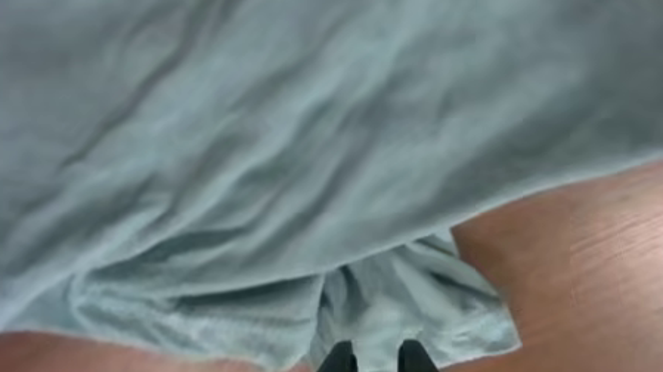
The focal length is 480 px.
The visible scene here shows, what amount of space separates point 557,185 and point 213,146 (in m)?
0.138

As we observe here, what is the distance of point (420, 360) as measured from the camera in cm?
8.0

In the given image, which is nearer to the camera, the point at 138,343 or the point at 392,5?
the point at 392,5

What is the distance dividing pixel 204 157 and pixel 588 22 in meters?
0.153

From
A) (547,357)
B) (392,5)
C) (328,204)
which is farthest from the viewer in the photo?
(547,357)

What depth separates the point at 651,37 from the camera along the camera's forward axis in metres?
0.173

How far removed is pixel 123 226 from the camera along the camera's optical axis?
19.5cm

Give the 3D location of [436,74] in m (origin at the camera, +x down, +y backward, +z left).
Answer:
(-0.042, -0.177, -0.040)

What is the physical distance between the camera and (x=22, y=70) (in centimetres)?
17.8

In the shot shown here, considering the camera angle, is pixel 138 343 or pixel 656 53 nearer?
pixel 656 53

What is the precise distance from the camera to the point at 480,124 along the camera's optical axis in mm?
183

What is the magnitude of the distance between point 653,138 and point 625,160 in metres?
0.014

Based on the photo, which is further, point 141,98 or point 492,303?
point 492,303

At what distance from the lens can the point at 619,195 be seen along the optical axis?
0.191m

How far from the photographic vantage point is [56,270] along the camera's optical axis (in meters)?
0.201

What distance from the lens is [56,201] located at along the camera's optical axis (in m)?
0.192

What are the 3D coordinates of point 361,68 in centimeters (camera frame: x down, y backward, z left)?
(-4.3, -17.7, -1.1)

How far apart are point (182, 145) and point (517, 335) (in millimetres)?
166

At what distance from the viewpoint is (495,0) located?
169 mm

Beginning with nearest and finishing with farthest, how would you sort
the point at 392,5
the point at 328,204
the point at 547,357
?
the point at 392,5 < the point at 328,204 < the point at 547,357

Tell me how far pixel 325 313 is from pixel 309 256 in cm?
2.8

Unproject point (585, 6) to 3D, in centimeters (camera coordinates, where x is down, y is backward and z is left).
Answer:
(-6.7, -17.0, -9.4)

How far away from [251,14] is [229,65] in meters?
0.020
